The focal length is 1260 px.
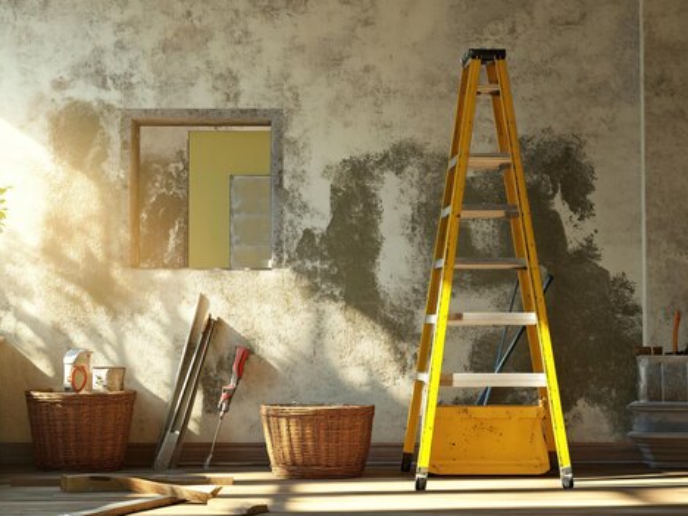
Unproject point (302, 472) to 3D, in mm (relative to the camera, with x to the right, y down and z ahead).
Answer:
(-210, 1074, 6286)

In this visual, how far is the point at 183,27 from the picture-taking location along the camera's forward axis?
23.4ft

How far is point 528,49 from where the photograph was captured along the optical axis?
7141 millimetres

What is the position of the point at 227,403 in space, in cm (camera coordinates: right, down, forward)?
(-63, 79, 678)

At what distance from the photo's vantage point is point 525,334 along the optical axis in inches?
280

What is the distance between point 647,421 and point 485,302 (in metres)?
1.09

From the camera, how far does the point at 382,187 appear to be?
7.08 meters

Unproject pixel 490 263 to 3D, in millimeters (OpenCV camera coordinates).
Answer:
(700, 28, 6036)

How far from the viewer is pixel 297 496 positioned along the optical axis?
550 cm

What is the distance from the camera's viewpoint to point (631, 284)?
23.3 ft

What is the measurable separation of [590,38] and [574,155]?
67cm

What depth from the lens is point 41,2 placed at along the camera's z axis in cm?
714

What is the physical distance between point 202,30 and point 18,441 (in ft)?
8.35

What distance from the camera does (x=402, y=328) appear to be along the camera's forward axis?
7040 mm

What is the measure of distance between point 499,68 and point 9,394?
10.7ft

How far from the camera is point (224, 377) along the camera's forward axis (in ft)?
23.0

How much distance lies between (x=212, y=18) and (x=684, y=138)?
2.74 metres

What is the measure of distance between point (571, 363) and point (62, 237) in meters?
2.95
